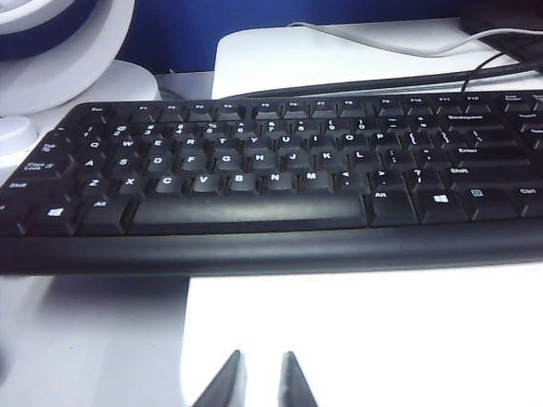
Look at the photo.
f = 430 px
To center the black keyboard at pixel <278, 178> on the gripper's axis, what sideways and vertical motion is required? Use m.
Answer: Left 0.006 m; down 0.022 m
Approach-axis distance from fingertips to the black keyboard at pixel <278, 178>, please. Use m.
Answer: ~0.125 m
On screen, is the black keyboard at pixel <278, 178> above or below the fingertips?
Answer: Above
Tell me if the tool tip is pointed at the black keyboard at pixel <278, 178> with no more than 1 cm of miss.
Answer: No
